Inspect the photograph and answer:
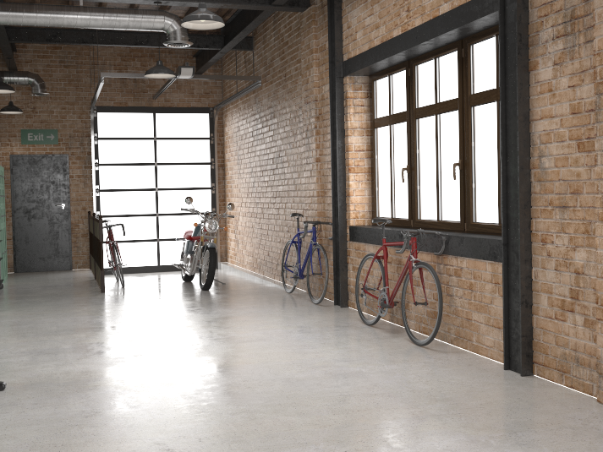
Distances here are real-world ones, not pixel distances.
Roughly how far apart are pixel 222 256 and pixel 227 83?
10.8ft

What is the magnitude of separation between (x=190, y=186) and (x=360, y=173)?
21.3 feet

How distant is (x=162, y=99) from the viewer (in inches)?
548

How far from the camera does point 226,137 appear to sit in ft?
45.9

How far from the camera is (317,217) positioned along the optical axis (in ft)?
30.0

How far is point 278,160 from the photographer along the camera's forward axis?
10.8 metres

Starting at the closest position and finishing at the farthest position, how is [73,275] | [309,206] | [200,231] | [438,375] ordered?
1. [438,375]
2. [309,206]
3. [200,231]
4. [73,275]

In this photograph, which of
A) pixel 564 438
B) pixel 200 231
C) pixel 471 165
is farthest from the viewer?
pixel 200 231

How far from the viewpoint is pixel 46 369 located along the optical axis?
5.64m

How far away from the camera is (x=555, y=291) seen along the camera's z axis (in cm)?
493

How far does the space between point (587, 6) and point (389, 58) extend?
2850 millimetres

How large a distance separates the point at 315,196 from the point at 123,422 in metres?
5.24

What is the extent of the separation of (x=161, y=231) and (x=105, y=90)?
278 centimetres

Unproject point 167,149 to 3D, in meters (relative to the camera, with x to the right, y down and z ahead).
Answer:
(-2.52, -1.44, 14.00)

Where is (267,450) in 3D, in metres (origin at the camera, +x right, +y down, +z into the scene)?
(-0.17, 1.13, 3.76)

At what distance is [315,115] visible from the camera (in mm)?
9102

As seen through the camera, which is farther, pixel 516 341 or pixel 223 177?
pixel 223 177

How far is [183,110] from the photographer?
14.1 metres

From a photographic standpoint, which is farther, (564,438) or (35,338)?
(35,338)

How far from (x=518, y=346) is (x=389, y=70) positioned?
3563mm

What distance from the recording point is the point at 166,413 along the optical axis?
4.44 m

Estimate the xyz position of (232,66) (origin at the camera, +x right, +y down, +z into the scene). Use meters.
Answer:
(-1.22, -2.85, 13.29)

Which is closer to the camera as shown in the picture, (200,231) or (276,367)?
(276,367)
